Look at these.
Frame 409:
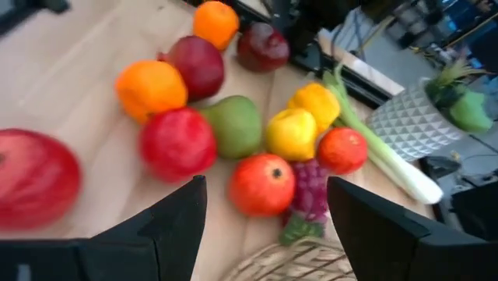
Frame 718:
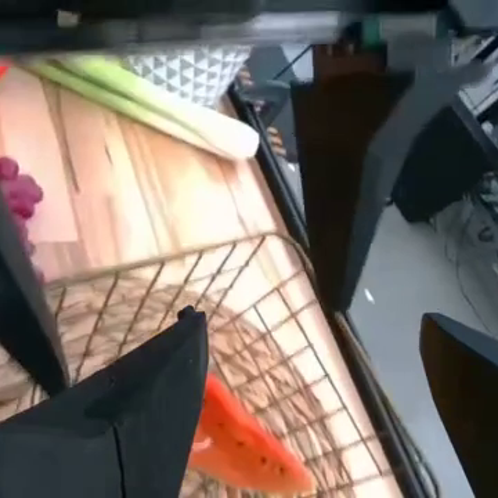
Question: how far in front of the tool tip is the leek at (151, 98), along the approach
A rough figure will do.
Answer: About 412 mm

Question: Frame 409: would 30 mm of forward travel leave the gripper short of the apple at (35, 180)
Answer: Yes

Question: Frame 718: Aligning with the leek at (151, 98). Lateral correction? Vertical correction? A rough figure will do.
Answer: 149 mm left and 41 mm up

